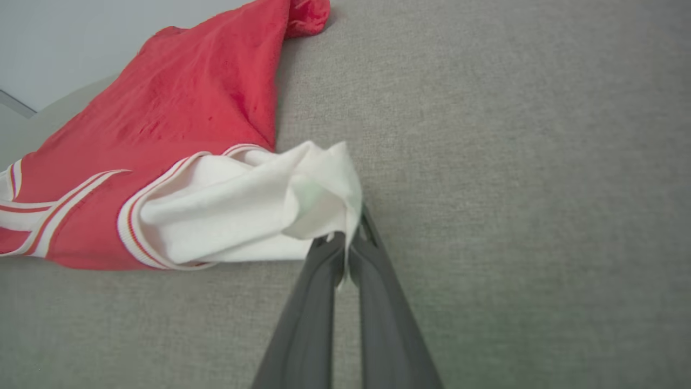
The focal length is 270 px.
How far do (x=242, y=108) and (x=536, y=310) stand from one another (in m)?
0.218

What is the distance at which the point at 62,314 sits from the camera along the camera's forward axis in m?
0.175

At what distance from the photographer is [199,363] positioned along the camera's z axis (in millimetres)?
135

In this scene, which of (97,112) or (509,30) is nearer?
(509,30)

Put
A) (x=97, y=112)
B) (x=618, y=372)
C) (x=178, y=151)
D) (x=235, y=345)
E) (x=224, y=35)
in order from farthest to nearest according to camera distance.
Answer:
(x=97, y=112)
(x=224, y=35)
(x=178, y=151)
(x=235, y=345)
(x=618, y=372)

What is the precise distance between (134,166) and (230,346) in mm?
172

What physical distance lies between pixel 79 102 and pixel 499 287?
54.8 cm

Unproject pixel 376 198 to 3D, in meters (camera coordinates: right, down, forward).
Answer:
(0.018, 0.003, 0.146)

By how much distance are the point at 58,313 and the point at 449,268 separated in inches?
10.49

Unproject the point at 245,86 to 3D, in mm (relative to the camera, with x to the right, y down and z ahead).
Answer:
(-79, -85, 211)

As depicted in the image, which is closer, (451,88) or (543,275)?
(543,275)

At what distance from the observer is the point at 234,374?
128 millimetres

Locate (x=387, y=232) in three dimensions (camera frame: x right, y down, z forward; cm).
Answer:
(2.3, 2.1, 13.6)

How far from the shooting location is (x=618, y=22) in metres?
0.163

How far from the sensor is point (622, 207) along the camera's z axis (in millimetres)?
113

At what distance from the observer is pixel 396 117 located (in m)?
0.168

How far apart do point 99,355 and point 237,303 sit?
0.104 m

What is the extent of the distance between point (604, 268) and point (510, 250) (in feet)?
0.122

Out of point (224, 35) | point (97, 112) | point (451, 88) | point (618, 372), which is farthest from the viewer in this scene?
point (97, 112)

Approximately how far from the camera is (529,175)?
0.131m

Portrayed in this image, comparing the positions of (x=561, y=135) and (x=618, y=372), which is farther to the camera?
(x=561, y=135)

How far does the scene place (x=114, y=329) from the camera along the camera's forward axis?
158mm

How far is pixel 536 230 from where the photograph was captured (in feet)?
0.392
